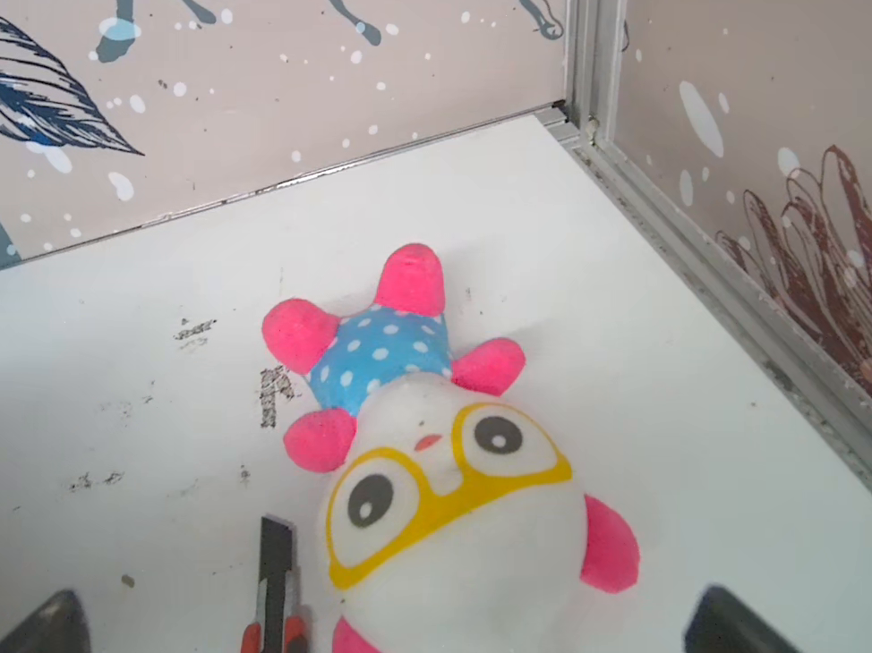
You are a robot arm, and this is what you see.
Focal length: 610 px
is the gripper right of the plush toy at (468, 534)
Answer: No.
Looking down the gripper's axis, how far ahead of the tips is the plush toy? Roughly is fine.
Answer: 9 centimeters.
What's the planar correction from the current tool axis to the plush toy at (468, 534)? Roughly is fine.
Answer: Right: 3 centimeters and down: 9 centimeters.
